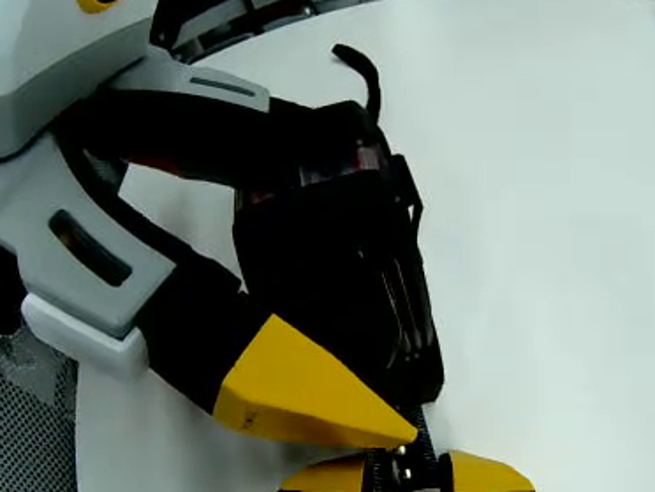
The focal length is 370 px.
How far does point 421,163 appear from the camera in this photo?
0.19 metres

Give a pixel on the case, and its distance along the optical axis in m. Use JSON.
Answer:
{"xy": [340, 263], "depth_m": 0.088}

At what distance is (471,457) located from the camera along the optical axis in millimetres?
89

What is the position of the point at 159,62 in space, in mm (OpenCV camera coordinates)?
(-76, -78, 136)

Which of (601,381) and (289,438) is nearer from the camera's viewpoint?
(289,438)

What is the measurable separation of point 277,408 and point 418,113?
0.19 metres

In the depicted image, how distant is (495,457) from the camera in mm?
108

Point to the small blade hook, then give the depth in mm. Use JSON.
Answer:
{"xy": [407, 466], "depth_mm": 100}

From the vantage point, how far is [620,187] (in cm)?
14.8

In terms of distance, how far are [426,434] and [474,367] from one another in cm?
3.5

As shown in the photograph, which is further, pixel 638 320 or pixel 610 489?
pixel 638 320

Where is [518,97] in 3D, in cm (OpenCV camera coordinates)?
(11.6, -9.7, 20.1)

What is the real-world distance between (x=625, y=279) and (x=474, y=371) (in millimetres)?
82

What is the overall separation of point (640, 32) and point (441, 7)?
205 mm

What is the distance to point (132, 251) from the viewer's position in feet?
0.27

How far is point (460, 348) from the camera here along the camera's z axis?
13.5 centimetres

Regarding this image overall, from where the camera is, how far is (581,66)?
0.21 m

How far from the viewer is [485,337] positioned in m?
0.13

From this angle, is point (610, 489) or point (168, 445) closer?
point (610, 489)
